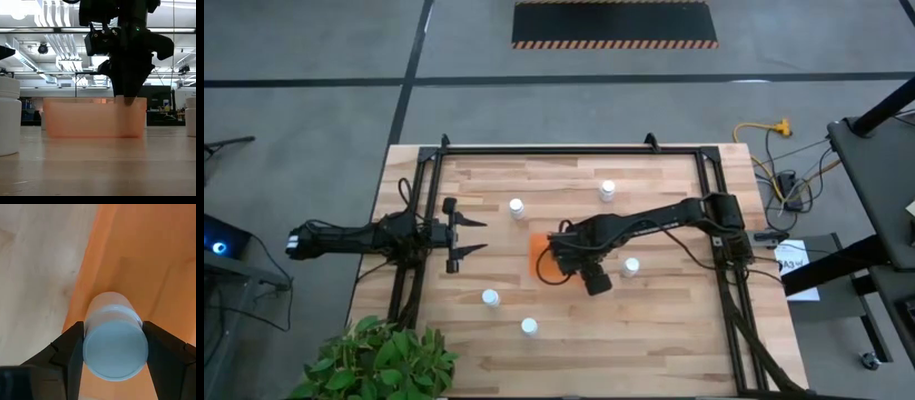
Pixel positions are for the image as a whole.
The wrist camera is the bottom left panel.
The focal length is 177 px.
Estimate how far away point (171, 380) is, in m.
0.073
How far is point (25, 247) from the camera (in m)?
0.146
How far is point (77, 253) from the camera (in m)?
0.148
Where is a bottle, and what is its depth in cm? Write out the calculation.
Location: (115, 337)
Endpoints: (84, 336), (145, 336)
Apparent span = 145 − 84 = 61 px
Physical span ≈ 2.9 cm
Distance from the camera = focal length × physical span / apparent span = 177 × 2.9 / 61 = 8.4 cm
